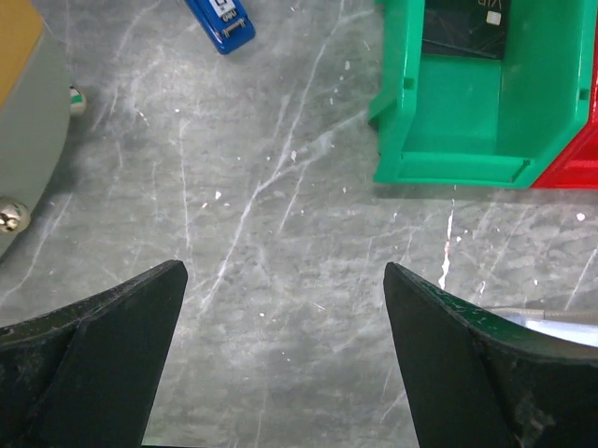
### Straight-line distance, the spot at pixel (267,16) to the green tray located at (448,140) in inches? A rough figure will do.
7

### Tell me how far into the scene the green tray located at (448,140) sits, measured from the camera. Measure in inches. A rough figure will do.
12

### The spot at pixel (161,353) is how far from the small blue gadget located at (220,21) in inches? A rough figure will do.
9

### What depth would a depth sensor at the camera report for the small blue gadget located at (220,21) in inches? A rough figure will do.
10

### How far from the camera would you say the spot at pixel (446,258) is in inches? A rough figure will do.
12

